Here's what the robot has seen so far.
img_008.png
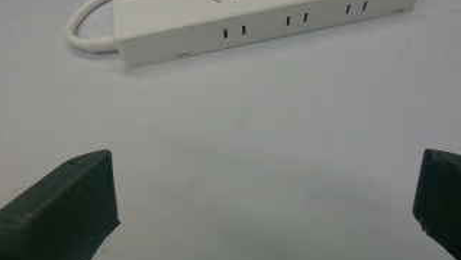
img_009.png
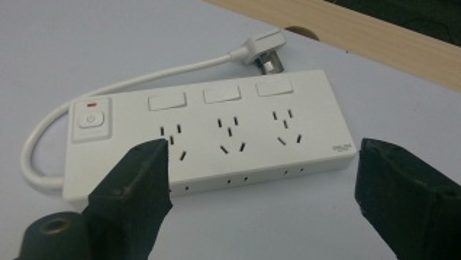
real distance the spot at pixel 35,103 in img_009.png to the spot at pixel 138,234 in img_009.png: 0.26 meters
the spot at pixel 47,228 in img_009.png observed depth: 0.06 meters
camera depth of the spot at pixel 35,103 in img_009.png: 0.28 meters
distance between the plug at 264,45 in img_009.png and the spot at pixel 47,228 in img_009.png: 0.24 meters
